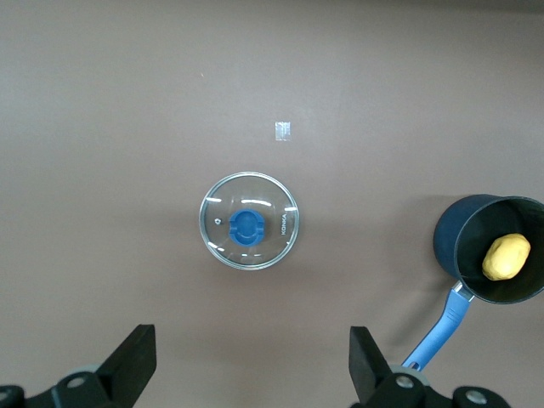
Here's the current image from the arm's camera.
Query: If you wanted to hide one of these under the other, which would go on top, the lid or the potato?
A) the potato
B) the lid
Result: B
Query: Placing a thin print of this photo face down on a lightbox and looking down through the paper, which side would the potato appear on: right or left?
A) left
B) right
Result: A
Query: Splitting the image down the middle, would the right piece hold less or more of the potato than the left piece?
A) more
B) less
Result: A
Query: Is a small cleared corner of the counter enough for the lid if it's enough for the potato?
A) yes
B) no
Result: B
